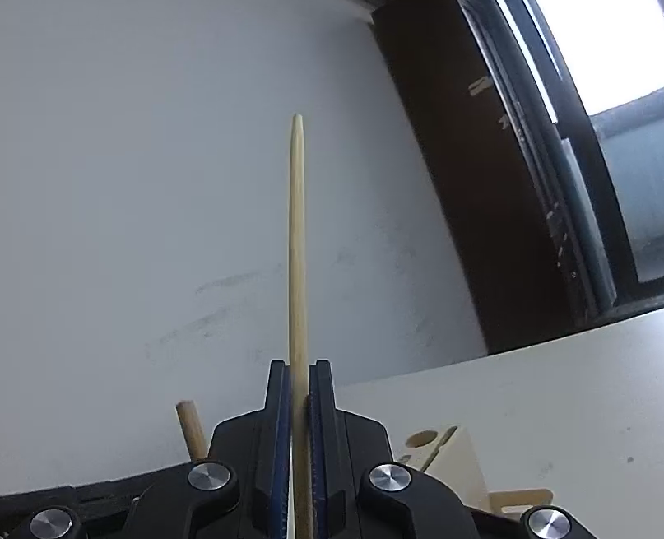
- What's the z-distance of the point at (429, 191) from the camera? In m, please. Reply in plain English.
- The point at (429, 191) is at a depth of 2.105 m.
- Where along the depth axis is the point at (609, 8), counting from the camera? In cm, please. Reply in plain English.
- In camera coordinates, the point at (609, 8) has a depth of 238.8 cm.
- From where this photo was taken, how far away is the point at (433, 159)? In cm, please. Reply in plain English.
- Along the camera's viewing axis, the point at (433, 159) is 214.6 cm out.
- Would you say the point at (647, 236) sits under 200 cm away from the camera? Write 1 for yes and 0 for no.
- 0
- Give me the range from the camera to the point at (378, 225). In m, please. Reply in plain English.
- In this image, the depth of the point at (378, 225) is roughly 1.671 m.
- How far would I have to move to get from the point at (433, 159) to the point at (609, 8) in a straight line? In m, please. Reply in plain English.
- The distance from the point at (433, 159) to the point at (609, 8) is 1.627 m.
